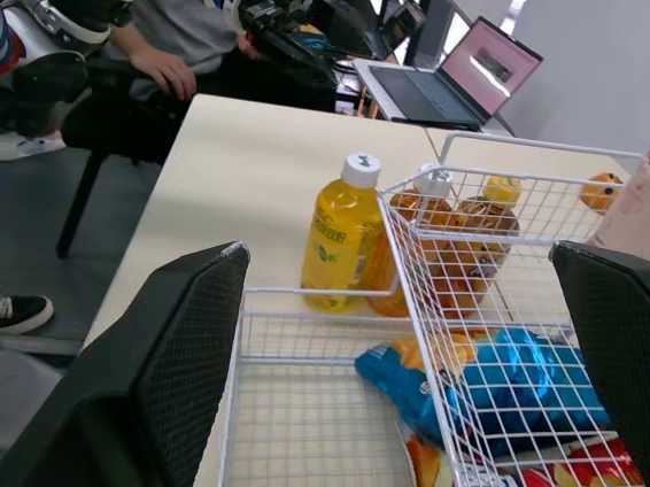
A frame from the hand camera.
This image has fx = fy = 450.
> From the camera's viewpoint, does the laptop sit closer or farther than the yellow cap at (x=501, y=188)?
farther
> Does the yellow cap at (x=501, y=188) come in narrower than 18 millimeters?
no
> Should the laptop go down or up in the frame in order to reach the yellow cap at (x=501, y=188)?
down
